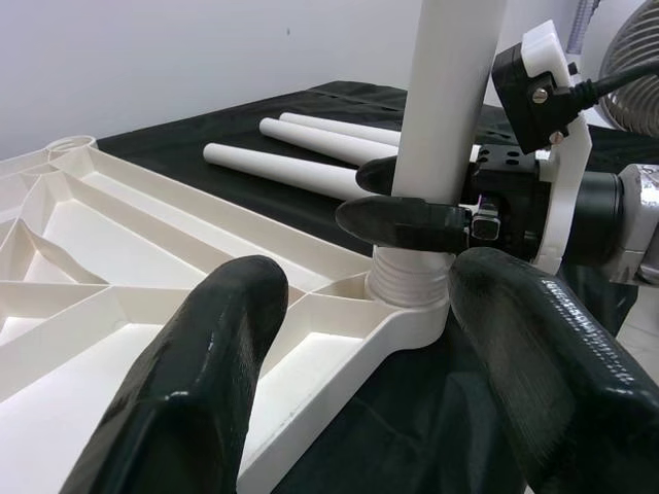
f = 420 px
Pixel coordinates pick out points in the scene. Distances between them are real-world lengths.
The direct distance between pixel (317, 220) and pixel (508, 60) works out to 8.8 inches.
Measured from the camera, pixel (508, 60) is 6.7 inches away.
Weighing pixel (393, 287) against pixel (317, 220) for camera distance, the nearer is pixel (393, 287).
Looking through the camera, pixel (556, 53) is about 6.3 inches away.
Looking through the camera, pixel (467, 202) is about 8.5 inches away.
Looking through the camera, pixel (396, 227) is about 7.7 inches away.
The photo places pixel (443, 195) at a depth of 8.2 inches.
